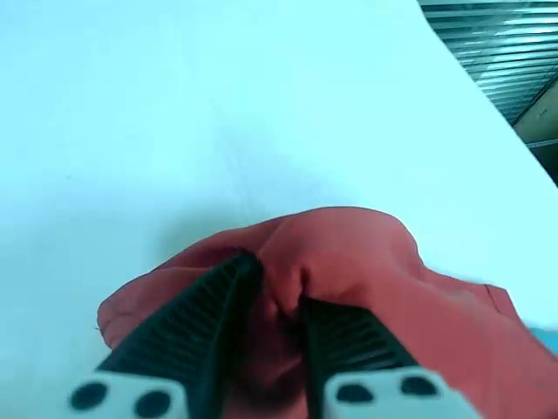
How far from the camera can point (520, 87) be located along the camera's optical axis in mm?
983

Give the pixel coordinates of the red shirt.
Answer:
(349, 253)

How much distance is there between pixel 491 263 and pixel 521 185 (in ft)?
0.348

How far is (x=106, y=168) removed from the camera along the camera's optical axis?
0.303 meters

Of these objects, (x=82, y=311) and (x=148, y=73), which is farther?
(x=148, y=73)

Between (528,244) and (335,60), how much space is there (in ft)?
0.866

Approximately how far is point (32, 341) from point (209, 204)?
143 millimetres

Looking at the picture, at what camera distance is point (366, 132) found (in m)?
0.382

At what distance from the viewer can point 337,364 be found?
0.086m

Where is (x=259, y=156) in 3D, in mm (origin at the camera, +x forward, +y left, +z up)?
(340, 25, 46)

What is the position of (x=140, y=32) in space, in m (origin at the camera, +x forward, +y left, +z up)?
(0.382, 0.143, 0.171)

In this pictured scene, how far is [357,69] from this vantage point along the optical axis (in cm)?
42.7

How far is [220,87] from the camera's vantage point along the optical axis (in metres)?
0.370

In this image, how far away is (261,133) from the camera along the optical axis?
1.162 feet

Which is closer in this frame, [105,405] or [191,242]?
[105,405]

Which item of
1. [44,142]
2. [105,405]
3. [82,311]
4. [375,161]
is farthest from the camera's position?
[375,161]

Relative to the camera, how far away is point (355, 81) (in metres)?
0.416

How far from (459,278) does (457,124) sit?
0.178 meters
